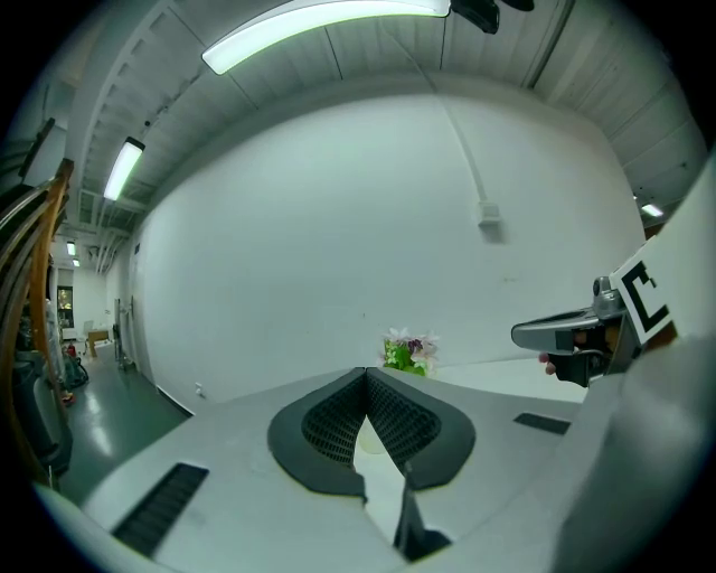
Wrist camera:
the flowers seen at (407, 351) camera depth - 404 mm
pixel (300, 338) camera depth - 658 mm
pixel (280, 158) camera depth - 737 mm
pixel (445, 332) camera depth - 561 mm
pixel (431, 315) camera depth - 574 mm
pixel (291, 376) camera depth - 658 mm
